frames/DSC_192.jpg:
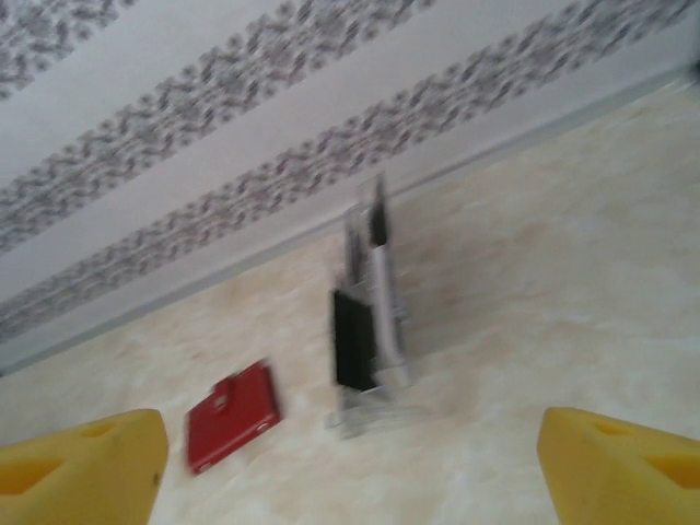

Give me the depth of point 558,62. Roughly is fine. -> 450 mm.
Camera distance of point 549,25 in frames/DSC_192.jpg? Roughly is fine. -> 423 mm.
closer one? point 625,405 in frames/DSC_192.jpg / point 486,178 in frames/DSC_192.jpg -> Point 625,405 in frames/DSC_192.jpg.
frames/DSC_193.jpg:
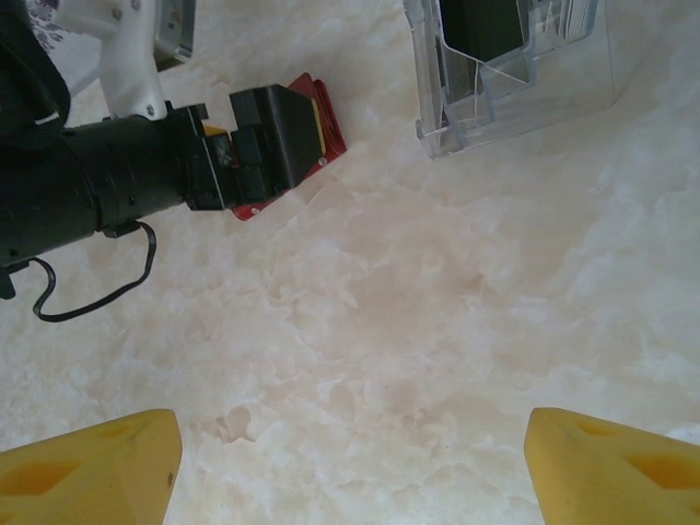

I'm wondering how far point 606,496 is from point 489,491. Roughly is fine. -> 187 mm.
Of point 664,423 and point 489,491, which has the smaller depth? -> Point 664,423.
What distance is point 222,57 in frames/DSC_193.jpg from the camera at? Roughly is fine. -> 408 mm.
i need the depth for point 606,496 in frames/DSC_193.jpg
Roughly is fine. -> 66 mm.
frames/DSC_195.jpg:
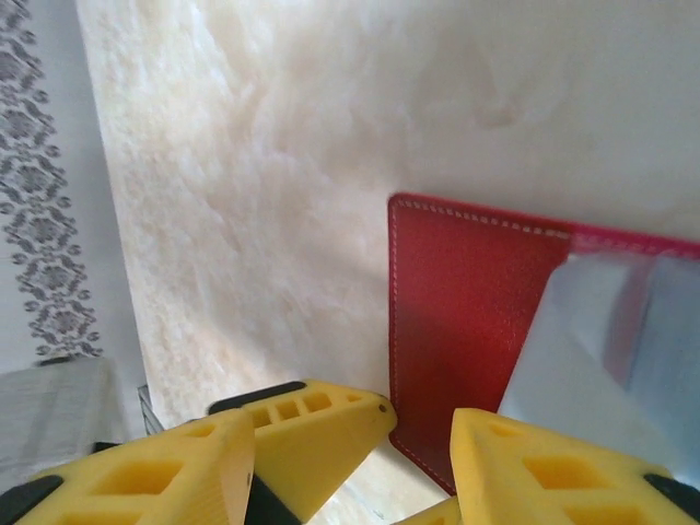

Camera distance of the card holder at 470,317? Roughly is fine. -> 131 mm.
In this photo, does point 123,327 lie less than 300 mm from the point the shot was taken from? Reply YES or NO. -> NO.
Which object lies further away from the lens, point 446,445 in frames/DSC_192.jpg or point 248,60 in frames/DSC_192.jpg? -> Point 248,60 in frames/DSC_192.jpg.
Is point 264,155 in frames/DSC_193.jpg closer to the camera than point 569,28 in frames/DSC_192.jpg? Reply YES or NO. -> YES.
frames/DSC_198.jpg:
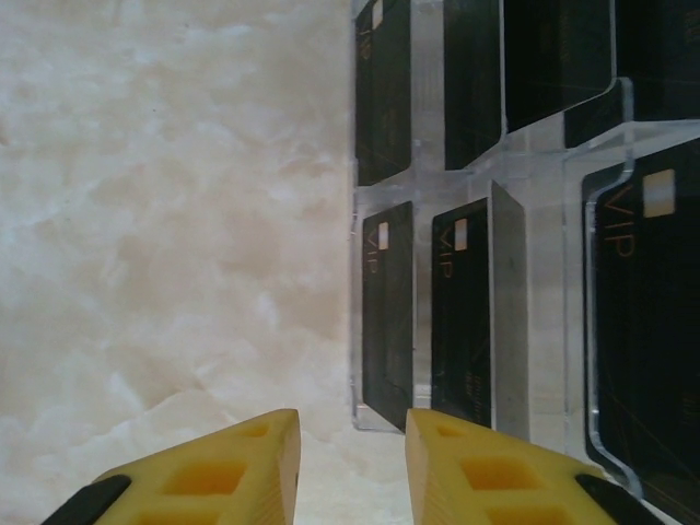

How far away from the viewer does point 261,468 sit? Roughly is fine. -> 66 mm.
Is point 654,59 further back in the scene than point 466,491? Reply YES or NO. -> YES.
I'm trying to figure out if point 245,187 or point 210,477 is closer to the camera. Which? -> Point 210,477.
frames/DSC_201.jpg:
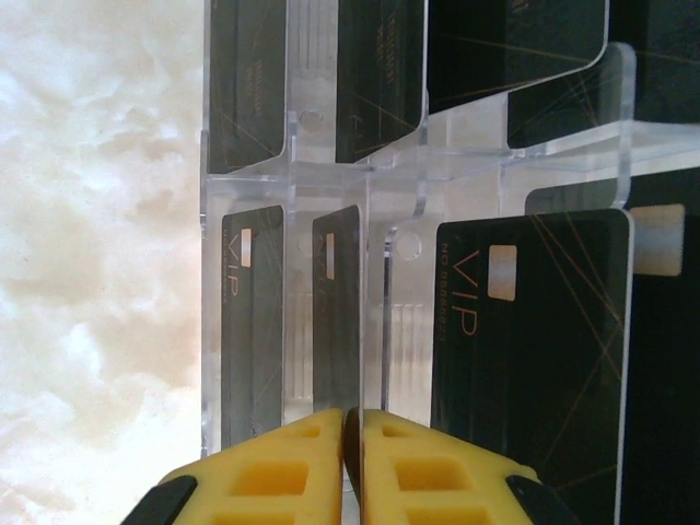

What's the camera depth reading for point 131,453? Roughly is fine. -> 149 mm.
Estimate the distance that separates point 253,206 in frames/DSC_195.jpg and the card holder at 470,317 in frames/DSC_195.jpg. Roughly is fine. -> 141 mm.
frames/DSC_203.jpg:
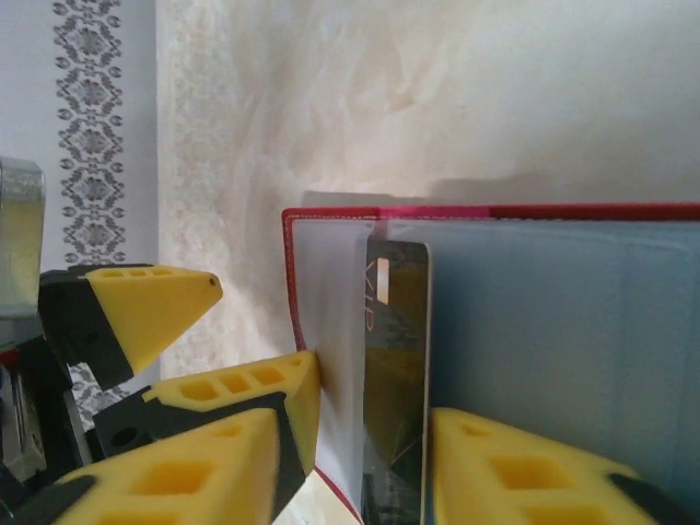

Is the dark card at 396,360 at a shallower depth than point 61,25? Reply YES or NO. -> YES.
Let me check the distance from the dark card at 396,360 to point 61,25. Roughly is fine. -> 621 mm.
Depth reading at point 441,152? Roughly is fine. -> 111 mm.
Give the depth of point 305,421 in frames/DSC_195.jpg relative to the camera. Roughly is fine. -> 156 mm.
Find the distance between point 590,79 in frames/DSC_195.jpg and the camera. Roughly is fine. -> 95 mm.
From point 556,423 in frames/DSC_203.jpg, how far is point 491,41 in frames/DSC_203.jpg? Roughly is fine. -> 84 mm.
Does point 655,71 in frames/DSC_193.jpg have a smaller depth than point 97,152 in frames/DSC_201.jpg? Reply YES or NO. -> NO.
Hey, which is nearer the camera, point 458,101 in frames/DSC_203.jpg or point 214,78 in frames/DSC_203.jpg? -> Point 458,101 in frames/DSC_203.jpg.
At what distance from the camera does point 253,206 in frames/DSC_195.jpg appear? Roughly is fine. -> 230 mm.
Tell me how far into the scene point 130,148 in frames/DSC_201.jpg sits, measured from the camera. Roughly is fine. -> 145 mm.
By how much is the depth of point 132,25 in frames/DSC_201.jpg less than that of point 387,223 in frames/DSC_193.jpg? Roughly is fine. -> 142 mm.
